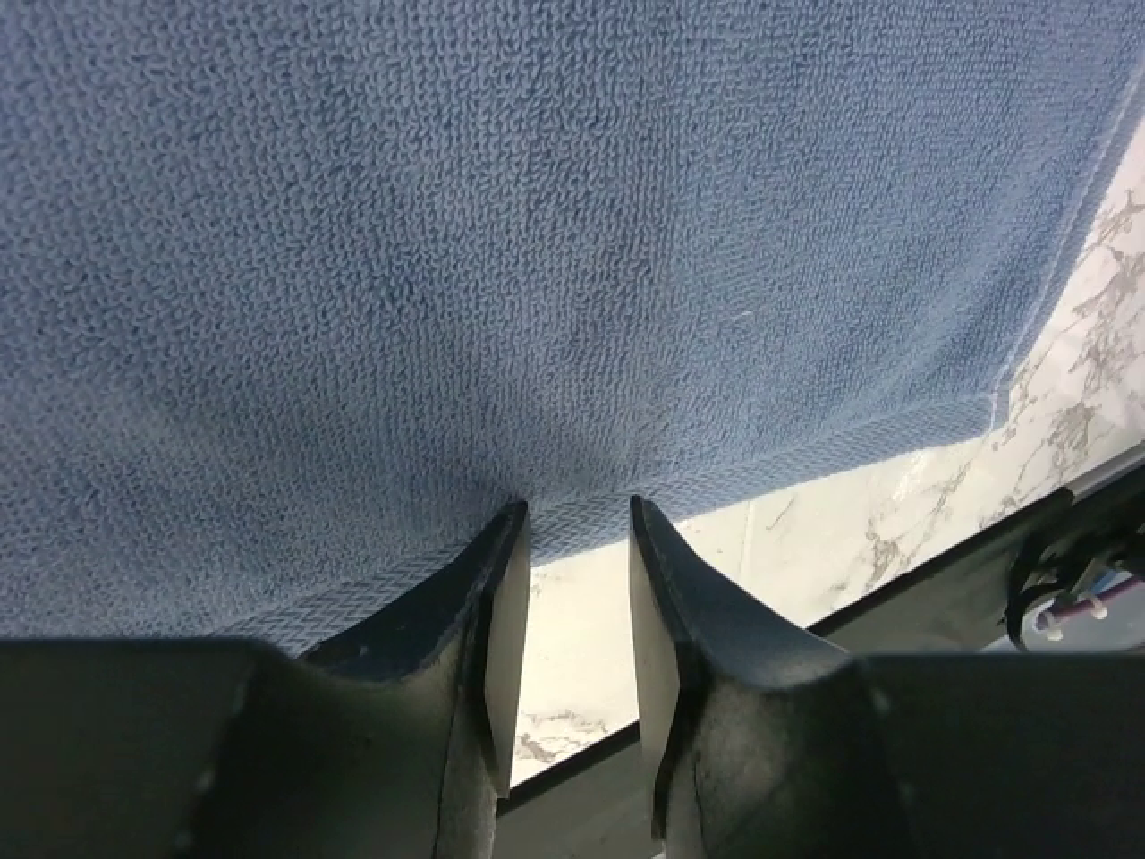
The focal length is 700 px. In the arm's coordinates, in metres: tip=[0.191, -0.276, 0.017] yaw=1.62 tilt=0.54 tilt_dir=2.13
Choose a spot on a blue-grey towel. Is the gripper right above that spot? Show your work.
Blue-grey towel: pixel (364, 272)
Going straight down, the gripper lands at: (559, 499)
Offset right in the picture ≈ -0.032 m
Offset up in the picture ≈ 0.061 m
Picture right, in the arm's axes = (cos(yaw), sin(yaw)) = (cos(1.62), sin(1.62)) = (-0.049, 0.999)
Picture up, in the arm's axes = (-sin(yaw), cos(yaw)) = (-0.999, -0.049)
Move = offset right × picture right + offset up × picture up = -0.032 × (-0.049, 0.999) + 0.061 × (-0.999, -0.049) = (-0.059, -0.035) m
Goal = tip + move = (0.191, -0.276) + (-0.059, -0.035) = (0.132, -0.311) m
Length of the move = √((-0.059)² + (-0.035)²) = 0.069 m
Lined up (within 0.02 m)? 0.069 ≥ 0.02, so no
